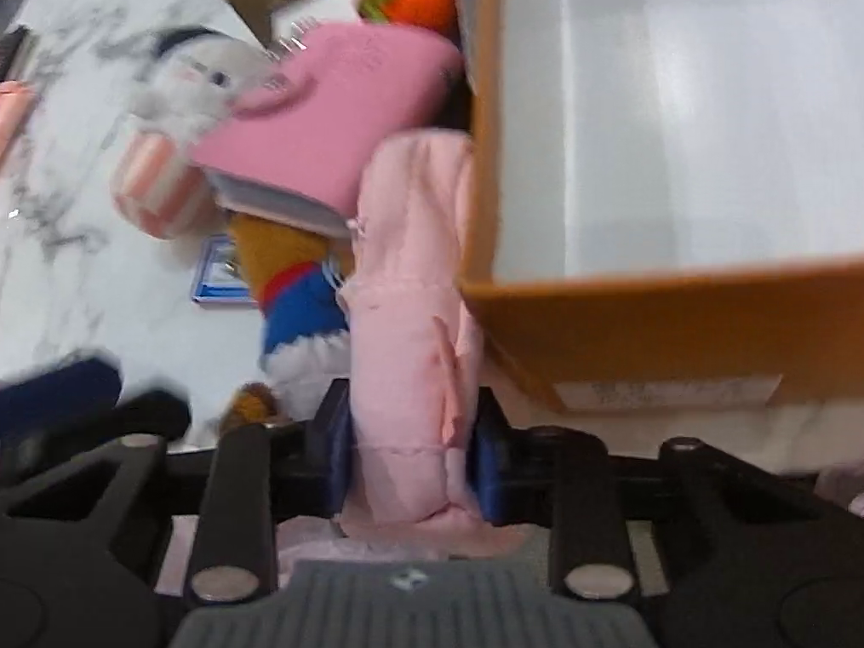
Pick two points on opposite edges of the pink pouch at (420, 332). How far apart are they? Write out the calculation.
True size ~ 2.4 cm
Endpoints: (350, 337), (479, 329)
Size in pixels = sqrt((479 - 350)**2 + (337 - 329)**2) = 129 px
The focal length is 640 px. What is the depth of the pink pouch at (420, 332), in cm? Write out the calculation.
Depth = focal length * true size / size in pixels = 640 * 2.4 / 129 = 11.9 cm
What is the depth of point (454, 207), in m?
0.131
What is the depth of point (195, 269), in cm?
33.8
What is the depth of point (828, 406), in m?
0.188
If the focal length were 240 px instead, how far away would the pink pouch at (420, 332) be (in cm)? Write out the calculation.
Depth = focal length * true size / size in pixels = 240 * 2.4 / 129 = 4.5 cm
